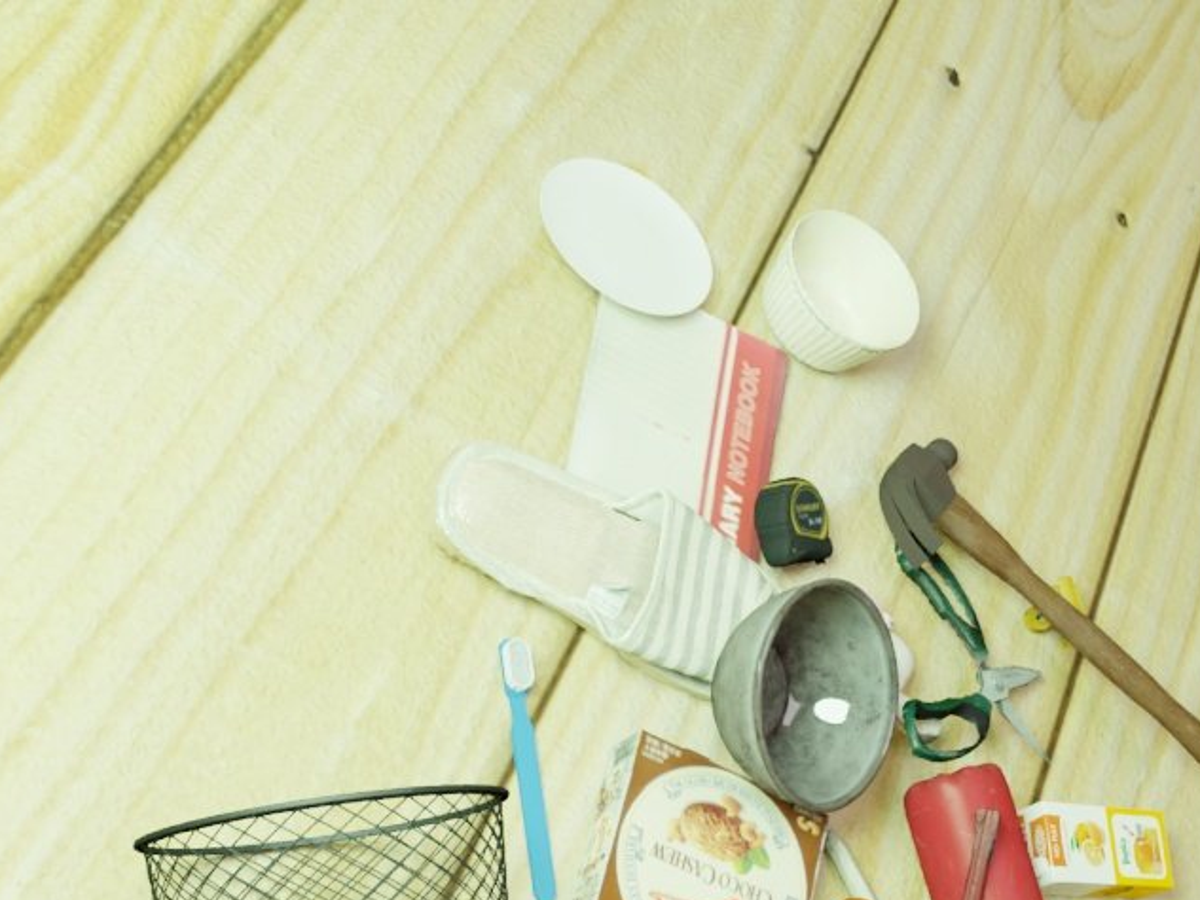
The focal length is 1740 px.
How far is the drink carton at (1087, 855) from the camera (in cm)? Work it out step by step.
Edges: (1028, 848), (1169, 853)
Real size ≈ 10.2 cm
Size in pixels = sqrt((1169 - 1028)^2 + (853 - 848)^2) = 141 px
Depth = focal length * real size / size in pixels = 1740 * 10.2 / 141 = 125.9 cm
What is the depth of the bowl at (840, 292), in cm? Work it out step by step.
Edges: (833, 210), (833, 374)
Real size ≈ 12.0 cm
Size in pixels = 374 - 210 = 164 px
Depth = focal length * real size / size in pixels = 1740 * 12.0 / 164 = 127.3 cm
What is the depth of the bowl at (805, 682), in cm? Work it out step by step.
Edges: (820, 579), (820, 815)
Real size ≈ 14.9 cm
Size in pixels = 815 - 579 = 236 px
Depth = focal length * real size / size in pixels = 1740 * 14.9 / 236 = 109.9 cm
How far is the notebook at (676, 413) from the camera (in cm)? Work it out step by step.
Edges: (599, 302), (758, 558)
Real size ≈ 20.6 cm
Size in pixels = sqrt((758 - 599)^2 + (558 - 302)^2) = 301 px
Depth = focal length * real size / size in pixels = 1740 * 20.6 / 301 = 119.1 cm
